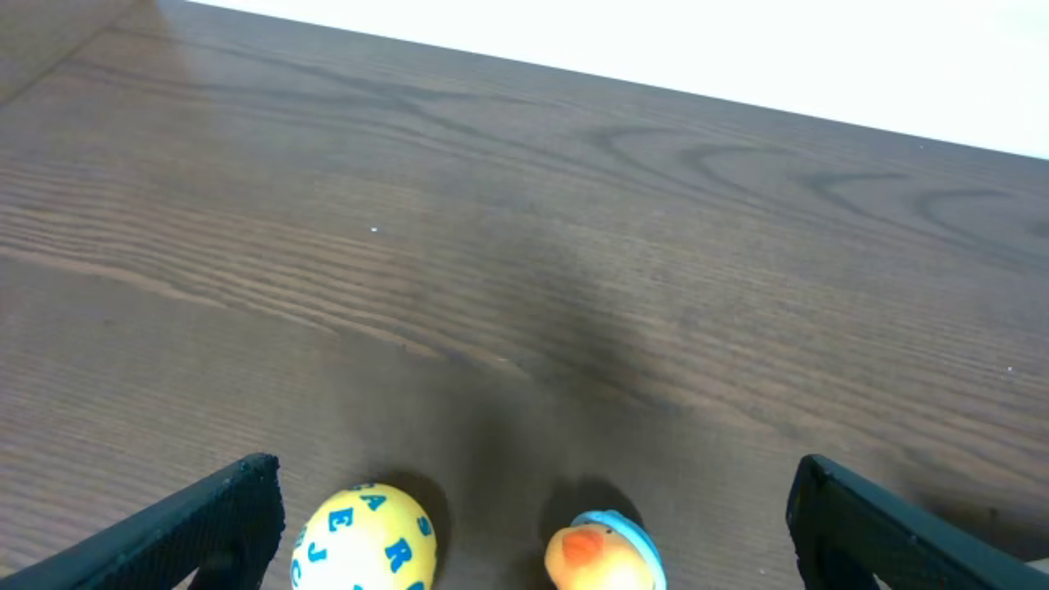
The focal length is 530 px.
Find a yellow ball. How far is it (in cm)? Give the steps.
Location: (366, 543)
Opposite edges: (299, 536), (435, 536)
Apparent size = 435 - 299 = 136 px
Actual size ≈ 6.1 cm
Distance = focal length · actual size / apparent size = 530 · 6.1 / 136 = 23.8 cm
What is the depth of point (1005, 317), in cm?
40.4
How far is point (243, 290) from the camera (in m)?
0.38
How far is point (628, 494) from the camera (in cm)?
31.2
